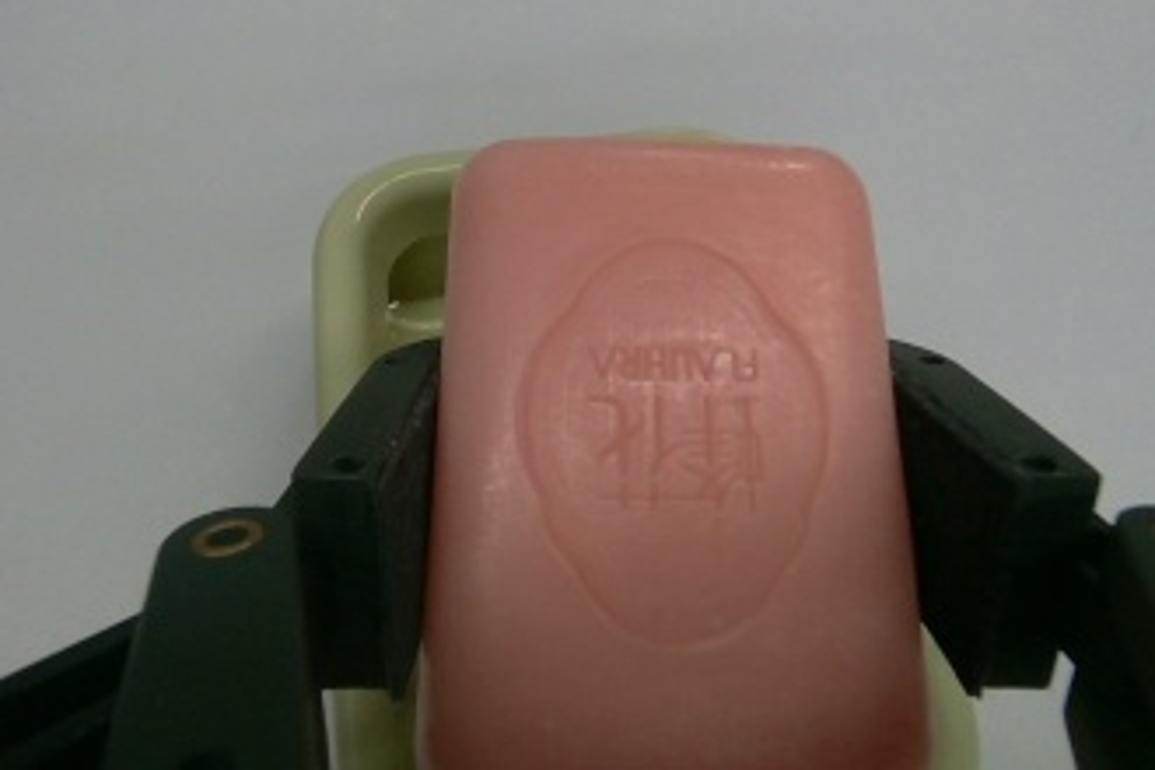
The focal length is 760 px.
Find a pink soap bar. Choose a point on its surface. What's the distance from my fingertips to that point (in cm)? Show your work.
Where the fingertips would meet: at (639, 400), depth ≈ 11.4 cm
Pink soap bar: at (673, 621), depth ≈ 7.3 cm
Ahead = object depth − fingertip depth = 7.3 − 11.4 = -4.1 cm
Right of the fingertips ≈ 0.0 cm
Down from the fingertips ≈ 1.8 cm
Straight-line distance = √(ahead² + right² + down²) = √((-4.1)² + 0.0² + 1.8²) = 4.5 cm
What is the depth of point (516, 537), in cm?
7.4
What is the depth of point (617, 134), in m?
0.185
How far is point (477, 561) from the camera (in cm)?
7.4
